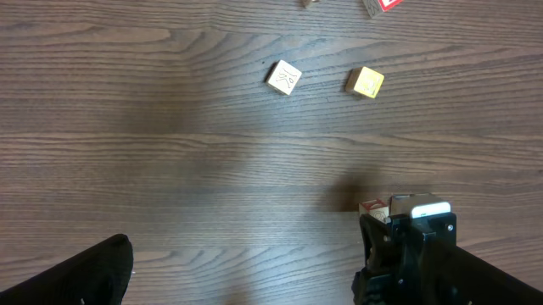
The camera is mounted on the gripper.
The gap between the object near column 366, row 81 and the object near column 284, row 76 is 6.3 cm.
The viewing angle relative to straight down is 13°.
